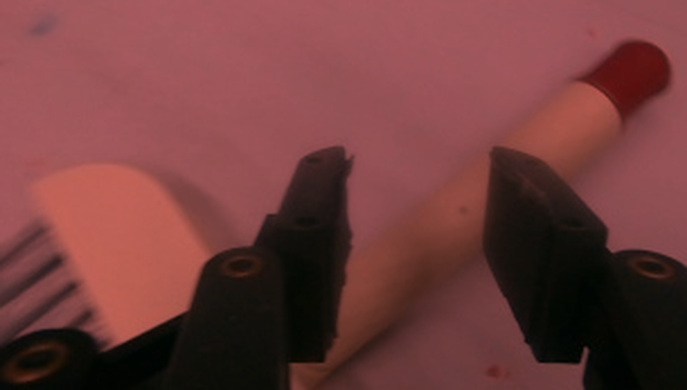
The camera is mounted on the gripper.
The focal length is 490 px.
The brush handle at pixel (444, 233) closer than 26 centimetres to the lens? yes
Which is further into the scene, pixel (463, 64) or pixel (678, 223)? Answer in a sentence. Pixel (463, 64) is further away.
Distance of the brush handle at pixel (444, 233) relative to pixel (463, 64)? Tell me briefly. Somewhere around 6.8 centimetres.
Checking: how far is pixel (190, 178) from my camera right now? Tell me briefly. Looks like 16.4 centimetres.
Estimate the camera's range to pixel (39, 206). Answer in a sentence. I'd say 16.4 centimetres.
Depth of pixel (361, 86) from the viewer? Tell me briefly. Around 17.3 centimetres.
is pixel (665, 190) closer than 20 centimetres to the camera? yes
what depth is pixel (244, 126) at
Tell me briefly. Looks like 17.0 centimetres.
